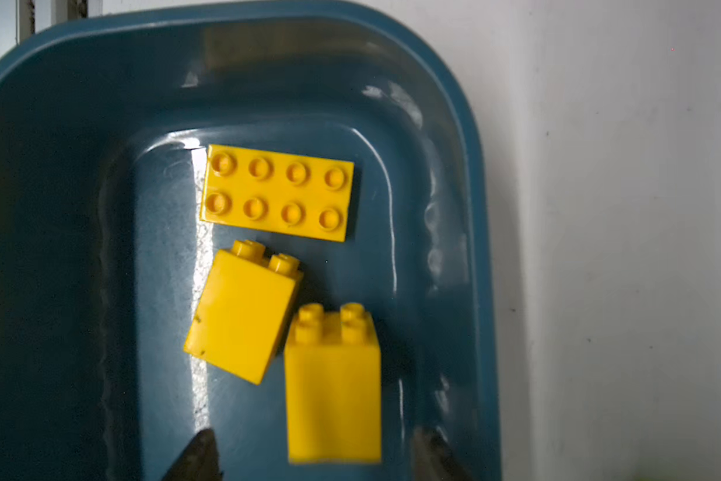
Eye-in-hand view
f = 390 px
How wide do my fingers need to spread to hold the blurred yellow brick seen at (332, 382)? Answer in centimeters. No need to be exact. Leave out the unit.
3

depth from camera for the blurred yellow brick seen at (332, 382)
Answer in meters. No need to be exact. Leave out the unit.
0.13

